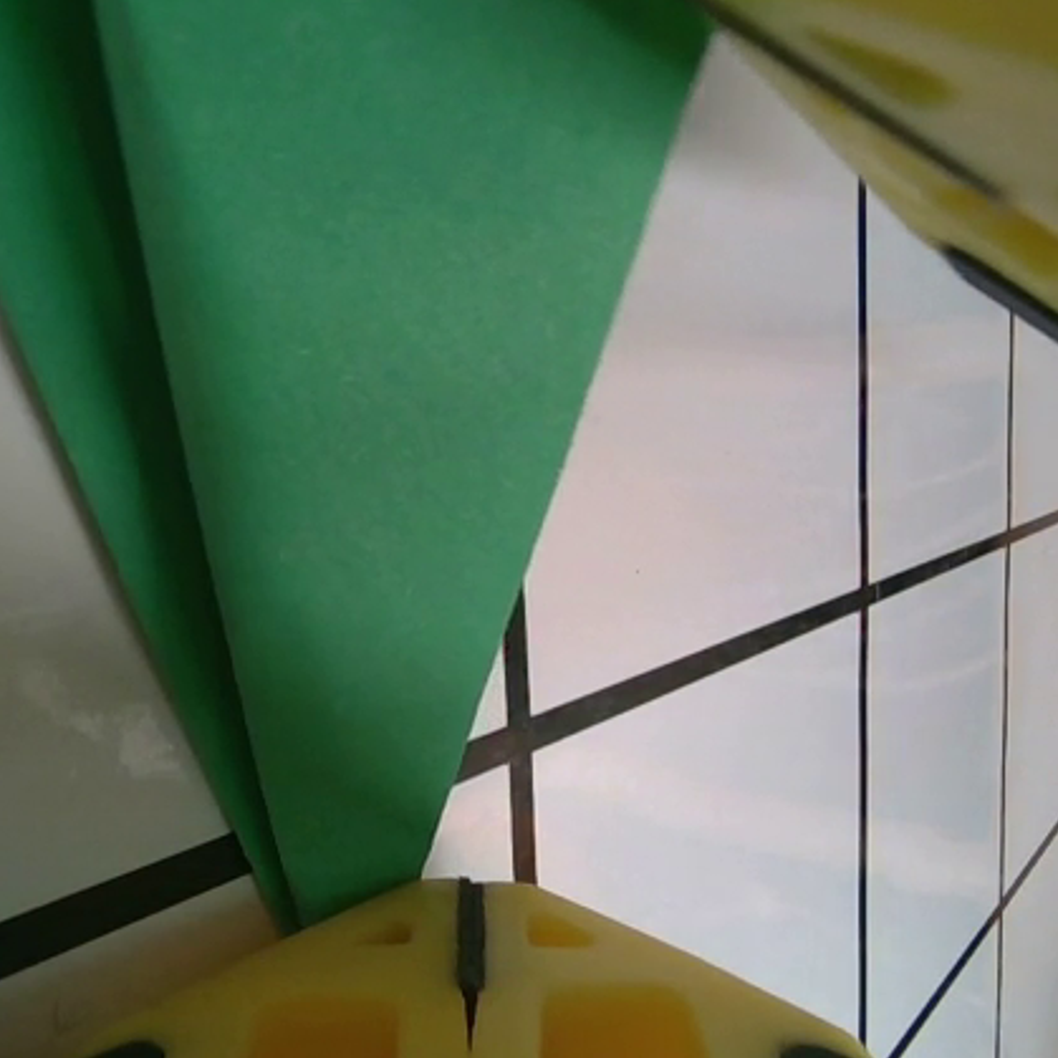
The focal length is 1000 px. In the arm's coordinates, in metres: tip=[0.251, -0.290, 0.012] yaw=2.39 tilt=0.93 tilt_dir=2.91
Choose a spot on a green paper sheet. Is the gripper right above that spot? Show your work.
Green paper sheet: pixel (397, 157)
Going straight down, the gripper lands at: (421, 914)
Error right in the image ≈ -0.024 m
Error up in the image ≈ 0.062 m
Image right, in the arm's axes = (cos(yaw), sin(yaw)) = (cos(2.39), sin(2.39)) = (-0.731, 0.683)
Image up, in the arm's axes = (-sin(yaw), cos(yaw)) = (-0.683, -0.731)
Move = error right × image right + error up × image up = -0.024 × (-0.731, 0.683) + 0.062 × (-0.683, -0.731) = (-0.025, -0.062) m
Goal = tip + move = (0.251, -0.290) + (-0.025, -0.062) = (0.226, -0.352) m
Length of the move = √((-0.025)² + (-0.062)²) = 0.067 m
Lined up (within 0.02 m)? 0.067 ≥ 0.02, so no
